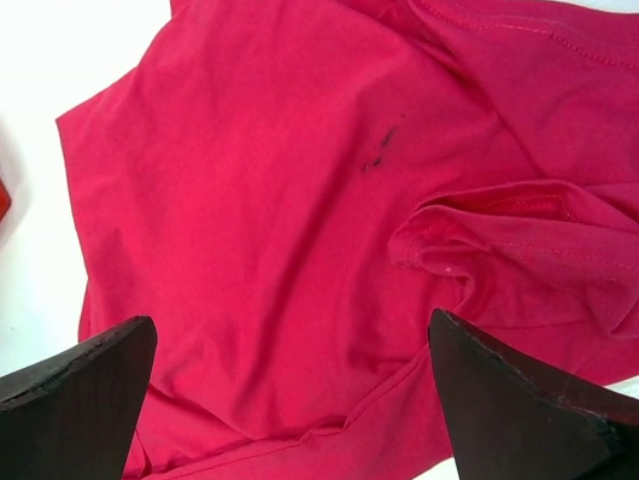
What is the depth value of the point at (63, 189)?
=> Approximately 43 cm.
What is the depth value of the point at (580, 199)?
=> Approximately 21 cm.
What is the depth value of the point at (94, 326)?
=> Approximately 39 cm.
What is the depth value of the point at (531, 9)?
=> Approximately 25 cm.
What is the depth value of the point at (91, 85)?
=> Approximately 41 cm.
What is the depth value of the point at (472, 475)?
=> Approximately 11 cm.
